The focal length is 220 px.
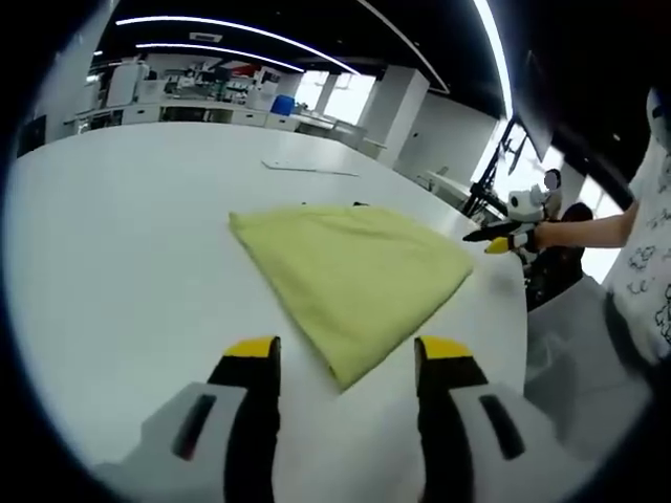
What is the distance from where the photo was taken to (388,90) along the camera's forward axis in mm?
3632

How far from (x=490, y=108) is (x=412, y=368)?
5.477m

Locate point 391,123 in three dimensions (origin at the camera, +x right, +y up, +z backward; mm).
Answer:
(911, 2412, -3789)

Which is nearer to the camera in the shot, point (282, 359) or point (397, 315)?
point (282, 359)

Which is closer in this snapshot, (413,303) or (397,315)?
(397,315)

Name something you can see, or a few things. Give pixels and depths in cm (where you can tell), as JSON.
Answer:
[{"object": "garment", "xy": [351, 275], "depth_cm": 22.2}, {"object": "thin flat sheet", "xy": [310, 167], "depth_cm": 53.8}, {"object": "table", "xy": [126, 241]}]

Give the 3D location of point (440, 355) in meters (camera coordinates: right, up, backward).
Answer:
(0.046, -0.053, -0.089)

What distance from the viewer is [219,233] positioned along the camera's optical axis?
0.686 feet

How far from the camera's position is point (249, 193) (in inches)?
12.11

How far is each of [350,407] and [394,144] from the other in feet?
15.637

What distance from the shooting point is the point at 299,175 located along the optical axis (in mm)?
455

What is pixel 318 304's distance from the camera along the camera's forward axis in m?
0.179

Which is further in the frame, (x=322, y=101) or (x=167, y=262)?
(x=322, y=101)

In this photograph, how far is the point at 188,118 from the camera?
6.844 feet

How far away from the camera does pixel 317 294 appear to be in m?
0.186

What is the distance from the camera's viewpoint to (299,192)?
0.378 metres

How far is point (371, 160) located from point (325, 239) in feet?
2.828

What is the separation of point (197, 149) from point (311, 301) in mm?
483
